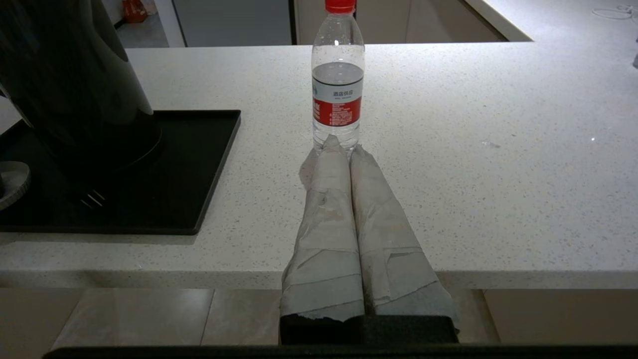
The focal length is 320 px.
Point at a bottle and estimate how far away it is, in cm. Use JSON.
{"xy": [337, 48], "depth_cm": 34.5}
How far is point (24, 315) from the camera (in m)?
0.984
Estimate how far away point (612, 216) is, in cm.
36.6
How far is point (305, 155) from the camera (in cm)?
45.2
